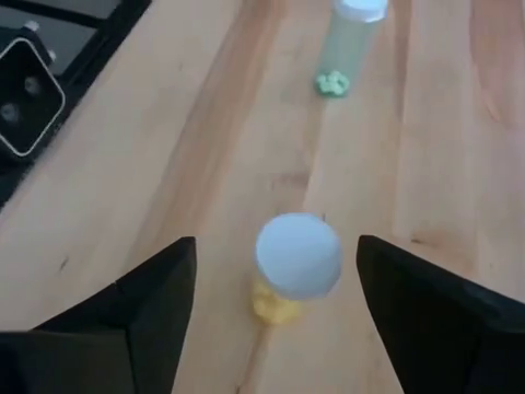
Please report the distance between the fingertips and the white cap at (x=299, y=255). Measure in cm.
About 0.8 centimeters
